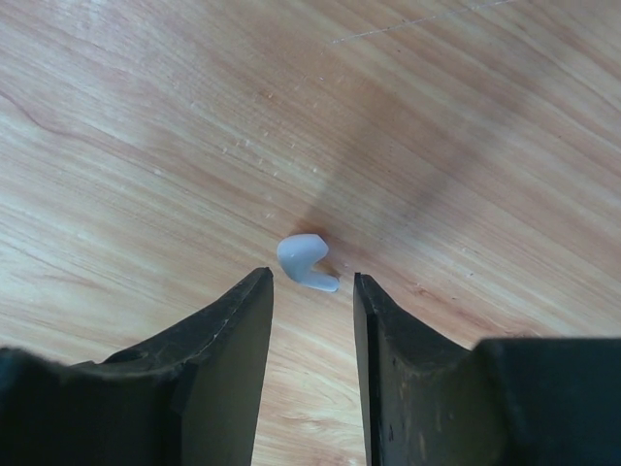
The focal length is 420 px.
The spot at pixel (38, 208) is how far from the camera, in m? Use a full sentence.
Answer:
The distance from the camera to the spot at pixel (38, 208) is 0.156 metres.
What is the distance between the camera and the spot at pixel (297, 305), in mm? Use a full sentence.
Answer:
The range from the camera to the spot at pixel (297, 305) is 176 millimetres.
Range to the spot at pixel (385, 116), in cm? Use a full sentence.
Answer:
Relative to the camera, the spot at pixel (385, 116) sits at a depth of 13.1 centimetres.
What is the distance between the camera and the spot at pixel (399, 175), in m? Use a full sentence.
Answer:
From the viewpoint of this photo, the spot at pixel (399, 175) is 0.142 metres away.
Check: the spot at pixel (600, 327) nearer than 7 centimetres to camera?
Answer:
No
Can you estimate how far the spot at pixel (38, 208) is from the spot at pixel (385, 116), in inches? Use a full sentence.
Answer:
The vector from the spot at pixel (385, 116) to the spot at pixel (38, 208) has a length of 5.1 inches.
